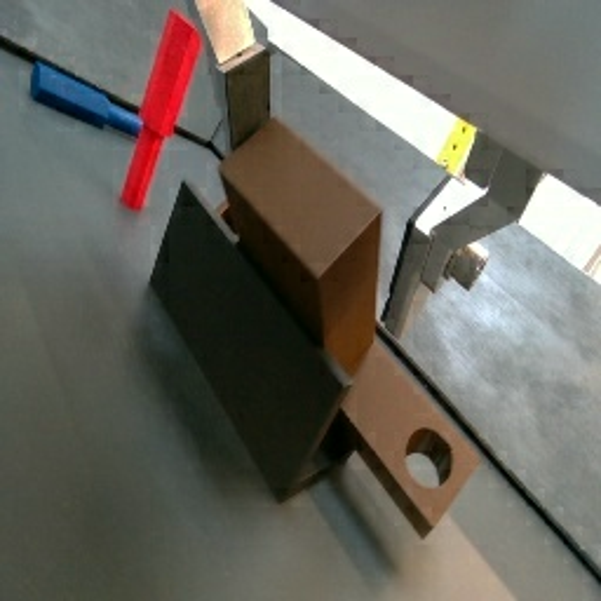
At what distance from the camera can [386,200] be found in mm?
447

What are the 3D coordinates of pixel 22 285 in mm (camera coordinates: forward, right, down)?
(151, -113, -6)

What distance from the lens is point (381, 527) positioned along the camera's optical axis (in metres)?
0.173

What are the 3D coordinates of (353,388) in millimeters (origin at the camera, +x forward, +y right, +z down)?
(173, 28, 30)

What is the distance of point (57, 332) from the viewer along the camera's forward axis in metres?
0.145

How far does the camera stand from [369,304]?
15.4cm

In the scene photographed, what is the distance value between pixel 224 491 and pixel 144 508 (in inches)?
1.21

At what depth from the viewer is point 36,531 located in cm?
9.5

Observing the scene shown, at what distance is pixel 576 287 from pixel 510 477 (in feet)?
0.586

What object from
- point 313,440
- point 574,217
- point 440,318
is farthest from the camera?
point 574,217

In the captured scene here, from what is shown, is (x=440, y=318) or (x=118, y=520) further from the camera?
(x=440, y=318)

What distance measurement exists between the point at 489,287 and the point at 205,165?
34.2 cm

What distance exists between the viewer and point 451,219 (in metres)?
0.097

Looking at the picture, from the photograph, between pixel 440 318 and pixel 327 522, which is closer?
pixel 327 522

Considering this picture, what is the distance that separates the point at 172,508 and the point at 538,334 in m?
0.364

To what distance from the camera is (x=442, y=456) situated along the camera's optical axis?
0.164 metres

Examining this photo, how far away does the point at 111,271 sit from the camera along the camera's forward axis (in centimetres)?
19.3

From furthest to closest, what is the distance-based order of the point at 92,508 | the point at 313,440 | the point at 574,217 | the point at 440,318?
the point at 574,217 > the point at 440,318 > the point at 313,440 > the point at 92,508

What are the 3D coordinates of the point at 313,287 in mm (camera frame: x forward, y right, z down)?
(123, 7, -4)

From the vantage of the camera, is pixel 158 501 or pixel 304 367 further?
pixel 304 367

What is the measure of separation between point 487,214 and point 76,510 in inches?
5.01

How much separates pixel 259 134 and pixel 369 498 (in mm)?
139

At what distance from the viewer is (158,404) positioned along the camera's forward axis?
0.148m
